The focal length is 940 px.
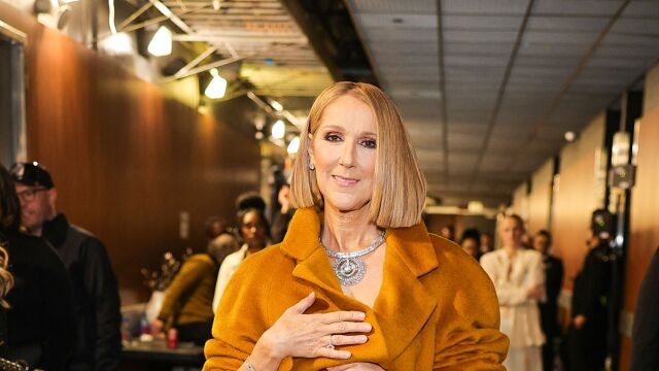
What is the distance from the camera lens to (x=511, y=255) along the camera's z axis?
6.88 meters

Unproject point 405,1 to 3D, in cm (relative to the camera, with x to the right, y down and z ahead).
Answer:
(55, -133, 676)

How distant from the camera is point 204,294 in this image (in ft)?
20.9

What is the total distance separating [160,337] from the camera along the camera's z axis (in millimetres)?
6555

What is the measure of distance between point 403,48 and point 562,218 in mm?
8197

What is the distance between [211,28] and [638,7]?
11.0 feet

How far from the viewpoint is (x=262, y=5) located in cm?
677

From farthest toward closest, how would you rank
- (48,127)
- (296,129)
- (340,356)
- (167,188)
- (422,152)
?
(422,152) > (296,129) > (167,188) > (48,127) > (340,356)

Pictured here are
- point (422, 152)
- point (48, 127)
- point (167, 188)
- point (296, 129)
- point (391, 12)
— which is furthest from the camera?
point (422, 152)

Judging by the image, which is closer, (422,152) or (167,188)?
(167,188)

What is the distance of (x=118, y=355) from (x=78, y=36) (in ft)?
8.27

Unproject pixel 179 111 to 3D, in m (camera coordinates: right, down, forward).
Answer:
(-1.40, -0.69, 8.78)

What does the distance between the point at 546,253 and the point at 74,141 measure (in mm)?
6579

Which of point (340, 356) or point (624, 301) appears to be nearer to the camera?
point (340, 356)

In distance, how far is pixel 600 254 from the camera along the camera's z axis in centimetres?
883

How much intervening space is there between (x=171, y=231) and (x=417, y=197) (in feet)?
22.1

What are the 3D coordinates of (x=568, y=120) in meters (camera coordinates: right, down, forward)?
(3.18, -0.87, 12.45)

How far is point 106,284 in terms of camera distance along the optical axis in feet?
15.2

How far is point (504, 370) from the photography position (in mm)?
2008

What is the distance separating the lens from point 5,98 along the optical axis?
204 inches

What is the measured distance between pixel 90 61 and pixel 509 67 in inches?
164

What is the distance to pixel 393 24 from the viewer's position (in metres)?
7.45
